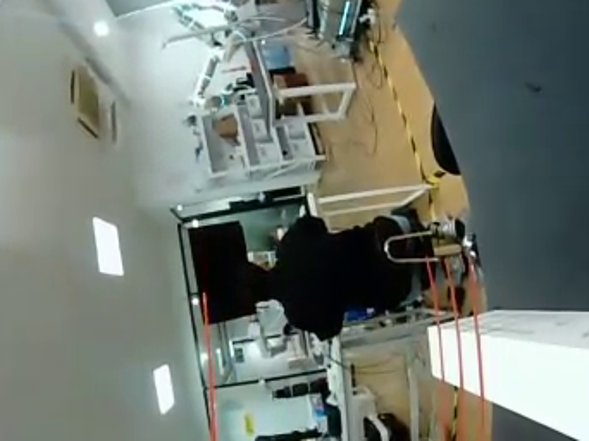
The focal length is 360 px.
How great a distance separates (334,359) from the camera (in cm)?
181.4

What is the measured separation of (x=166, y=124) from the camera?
4.834m

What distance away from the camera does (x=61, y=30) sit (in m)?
2.960

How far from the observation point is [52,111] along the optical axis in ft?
8.810

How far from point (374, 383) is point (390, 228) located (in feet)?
9.352

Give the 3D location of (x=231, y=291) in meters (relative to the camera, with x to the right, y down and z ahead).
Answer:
(-0.384, 0.437, 2.175)

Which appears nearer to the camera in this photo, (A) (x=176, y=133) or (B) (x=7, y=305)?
(B) (x=7, y=305)

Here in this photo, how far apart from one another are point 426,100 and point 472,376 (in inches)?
73.51

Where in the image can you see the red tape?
(214, 424)

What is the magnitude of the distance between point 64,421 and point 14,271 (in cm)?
116.4

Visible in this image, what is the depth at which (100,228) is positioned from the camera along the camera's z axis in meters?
3.354

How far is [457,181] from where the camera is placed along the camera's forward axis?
1.760m

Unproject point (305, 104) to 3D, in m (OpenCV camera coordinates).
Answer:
(0.199, -1.544, 4.676)

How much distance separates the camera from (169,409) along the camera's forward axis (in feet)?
13.626

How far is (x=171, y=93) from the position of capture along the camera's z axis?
4.868 metres

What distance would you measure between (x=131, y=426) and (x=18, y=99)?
3307mm

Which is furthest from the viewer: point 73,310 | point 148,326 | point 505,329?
point 148,326

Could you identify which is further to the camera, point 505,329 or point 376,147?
point 376,147
